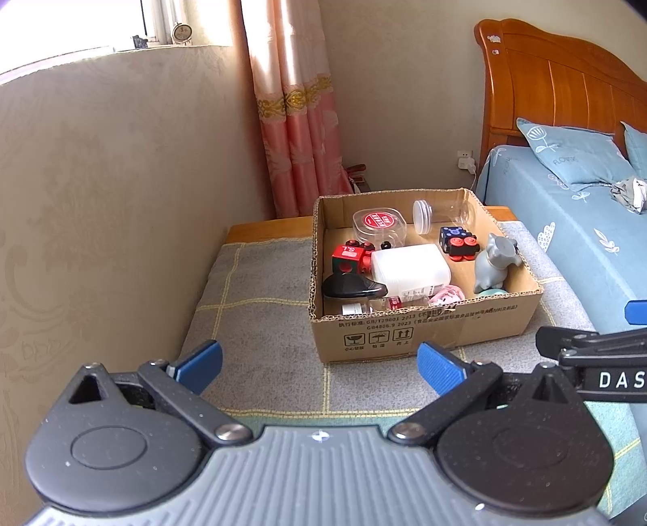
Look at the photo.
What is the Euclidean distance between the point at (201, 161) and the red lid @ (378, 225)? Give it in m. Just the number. 0.307
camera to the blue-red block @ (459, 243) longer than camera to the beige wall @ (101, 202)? yes
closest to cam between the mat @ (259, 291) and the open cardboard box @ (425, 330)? open cardboard box
